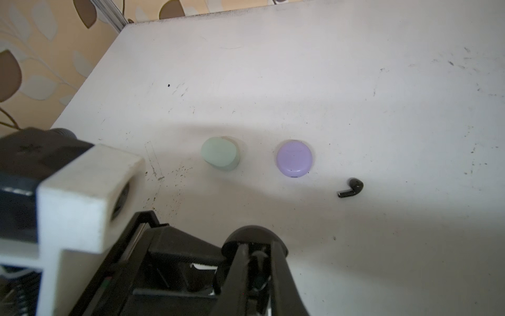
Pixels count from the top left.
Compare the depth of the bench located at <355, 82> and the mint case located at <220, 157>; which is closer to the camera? Of the bench located at <355, 82> and the mint case located at <220, 157>, the lower depth value goes to the mint case.
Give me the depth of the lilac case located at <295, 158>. The range from the camera to the lilac case located at <295, 158> is 23.9 cm.
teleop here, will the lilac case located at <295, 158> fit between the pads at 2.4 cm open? no
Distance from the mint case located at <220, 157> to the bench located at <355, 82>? Going straight from the bench located at <355, 82> to the mint case located at <220, 157> covers 25.0 cm.
